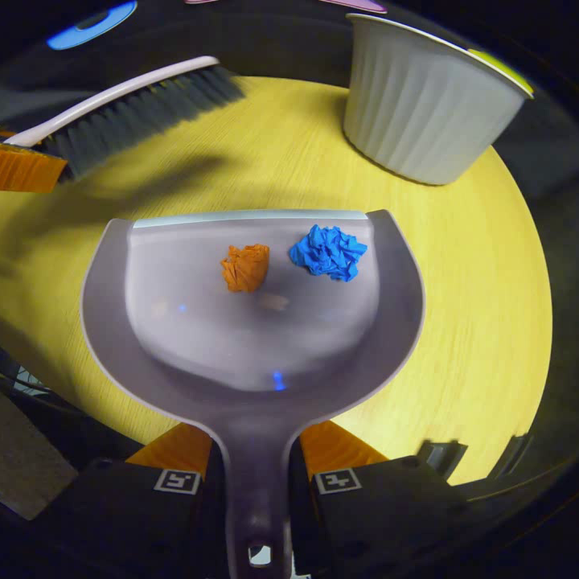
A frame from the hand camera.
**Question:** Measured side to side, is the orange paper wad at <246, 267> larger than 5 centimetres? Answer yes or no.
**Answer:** No

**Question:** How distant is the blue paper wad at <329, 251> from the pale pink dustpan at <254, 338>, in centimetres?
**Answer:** It comes to 8.4 centimetres.

